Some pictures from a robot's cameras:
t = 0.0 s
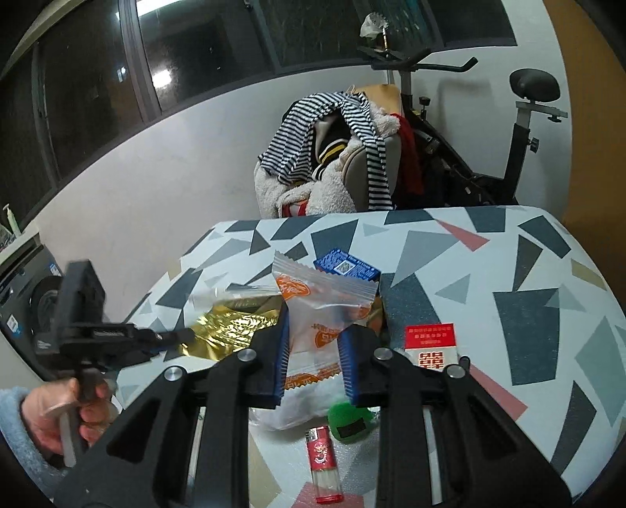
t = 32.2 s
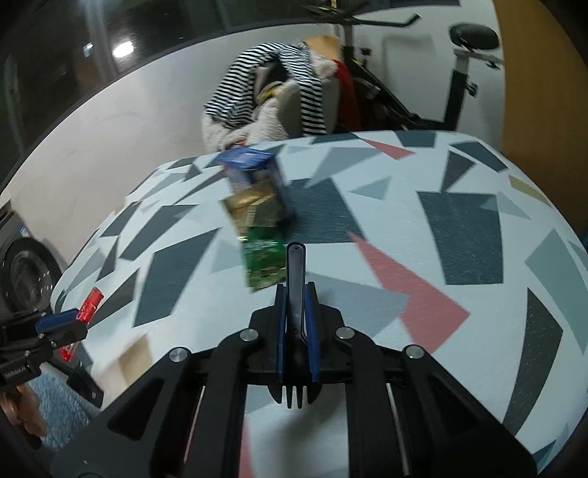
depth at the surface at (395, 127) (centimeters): 72.1
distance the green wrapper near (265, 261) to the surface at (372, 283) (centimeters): 9.6
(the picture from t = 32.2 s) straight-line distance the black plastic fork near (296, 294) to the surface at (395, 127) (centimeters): 84.1
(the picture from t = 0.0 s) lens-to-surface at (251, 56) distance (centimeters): 102.5
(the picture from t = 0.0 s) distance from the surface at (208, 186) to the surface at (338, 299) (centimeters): 115.8
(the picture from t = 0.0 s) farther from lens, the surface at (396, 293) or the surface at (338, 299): surface at (396, 293)
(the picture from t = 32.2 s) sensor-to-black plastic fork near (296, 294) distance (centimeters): 11.3
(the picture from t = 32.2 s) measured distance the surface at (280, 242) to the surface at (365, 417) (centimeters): 18.2
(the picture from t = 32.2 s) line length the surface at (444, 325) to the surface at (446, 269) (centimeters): 5.4
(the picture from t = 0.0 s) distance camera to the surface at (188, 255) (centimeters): 62.3
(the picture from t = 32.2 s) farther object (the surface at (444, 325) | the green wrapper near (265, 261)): green wrapper near (265, 261)
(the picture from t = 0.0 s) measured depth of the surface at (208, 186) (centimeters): 108.2
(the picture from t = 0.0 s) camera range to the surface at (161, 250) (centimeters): 108.5
